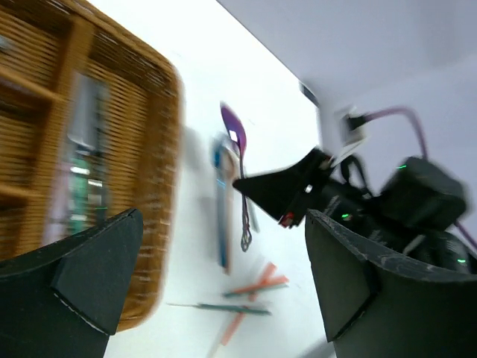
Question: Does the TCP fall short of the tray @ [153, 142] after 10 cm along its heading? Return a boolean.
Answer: True

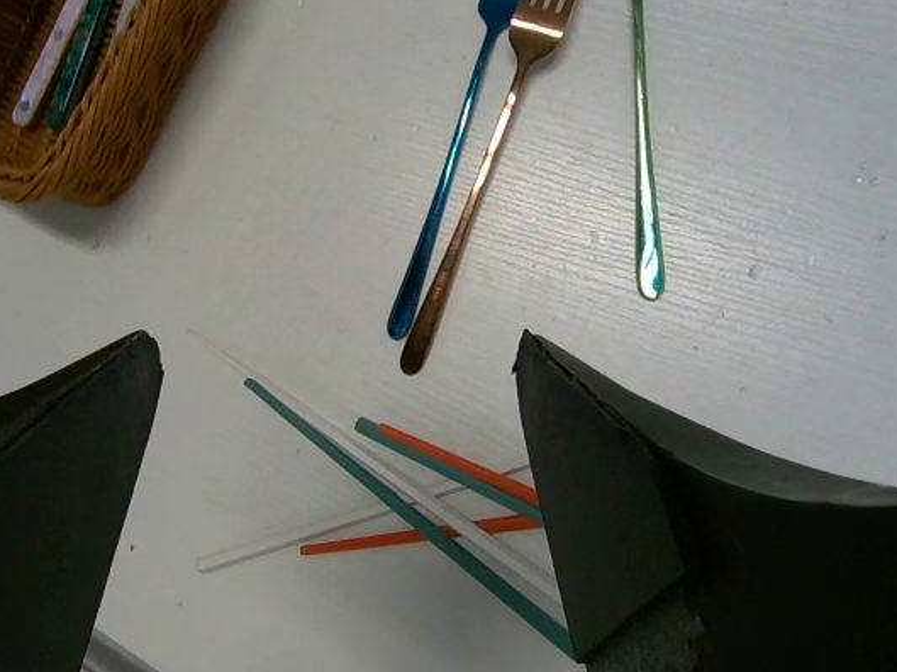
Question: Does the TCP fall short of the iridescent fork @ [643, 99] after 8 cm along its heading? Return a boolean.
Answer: True

